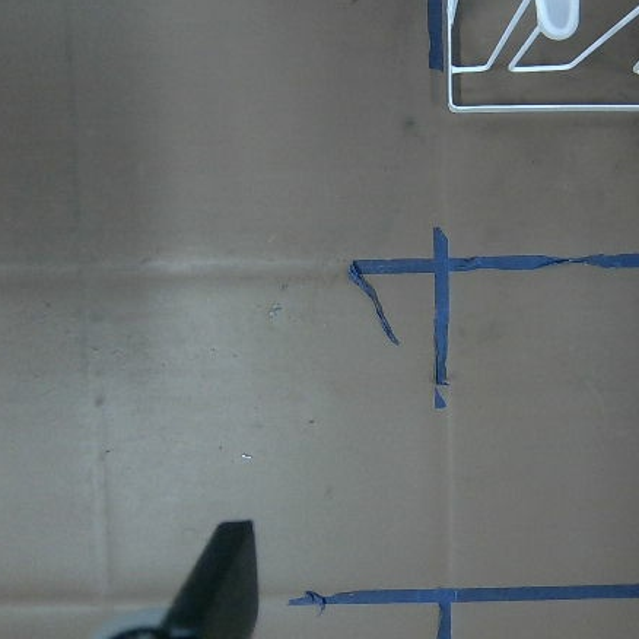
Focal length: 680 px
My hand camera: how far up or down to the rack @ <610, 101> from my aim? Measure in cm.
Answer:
Should be 15.2 centimeters up.
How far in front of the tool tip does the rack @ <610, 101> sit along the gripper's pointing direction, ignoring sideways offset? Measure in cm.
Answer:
32.8 centimeters along the approach axis.
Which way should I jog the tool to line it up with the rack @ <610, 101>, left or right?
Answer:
Going by the photo, right.
